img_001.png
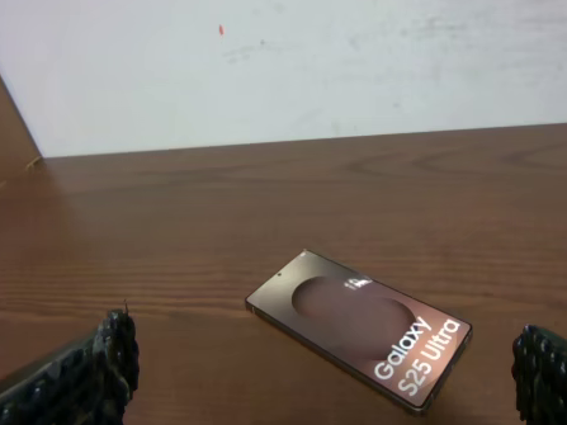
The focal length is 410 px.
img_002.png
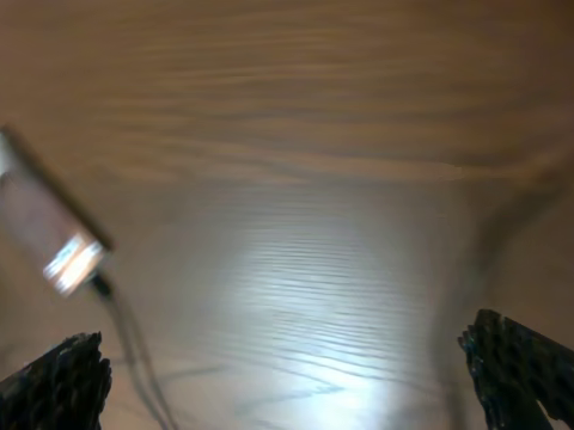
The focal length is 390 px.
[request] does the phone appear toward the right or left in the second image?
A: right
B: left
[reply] B
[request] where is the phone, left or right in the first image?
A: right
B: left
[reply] A
